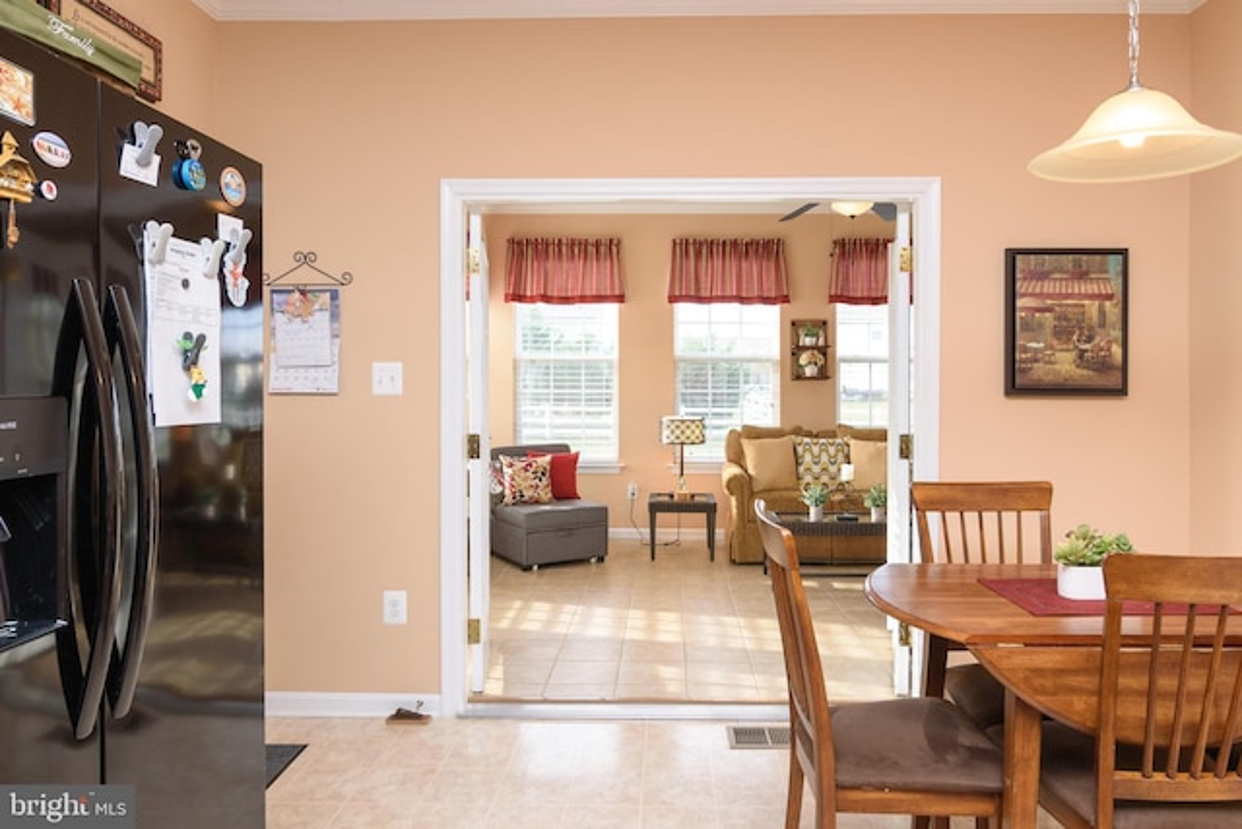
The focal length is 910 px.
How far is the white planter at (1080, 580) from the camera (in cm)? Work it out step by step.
Endpoints: (1056, 582), (1104, 582)
True size ≈ 11.4 cm
Size in the image = 1104 - 1056 = 48 px
Distance from the camera = focal length × true size / size in the image = 910 × 11.4 / 48 = 216.1 cm
